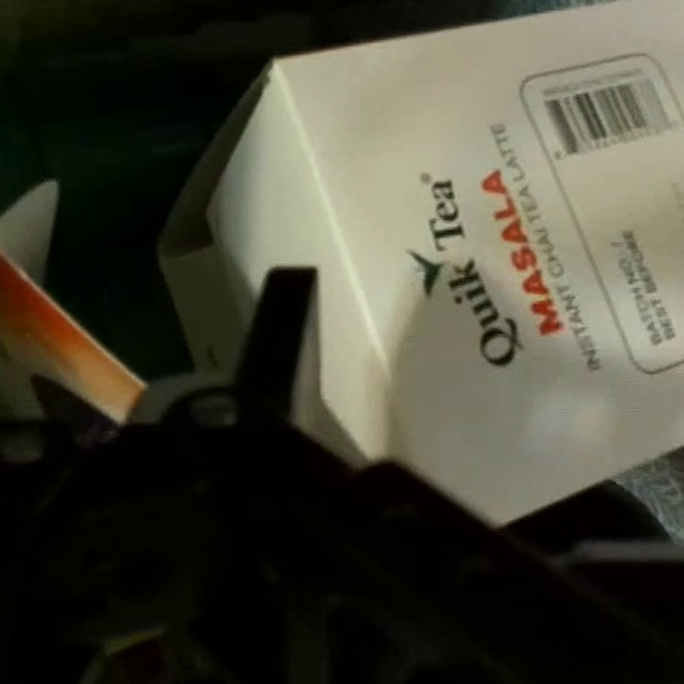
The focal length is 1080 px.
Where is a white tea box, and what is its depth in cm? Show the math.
Location: (613, 228)
Opposite edges: (414, 36), (603, 481)
Span in pixels = sqrt((603 - 414)**2 + (481 - 36)**2) = 483 px
Physical span ~ 9.5 cm
Distance = focal length * physical span / span in pixels = 1080 * 9.5 / 483 = 21.2 cm
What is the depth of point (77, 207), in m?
0.38
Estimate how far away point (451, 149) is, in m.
0.21
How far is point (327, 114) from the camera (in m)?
0.21
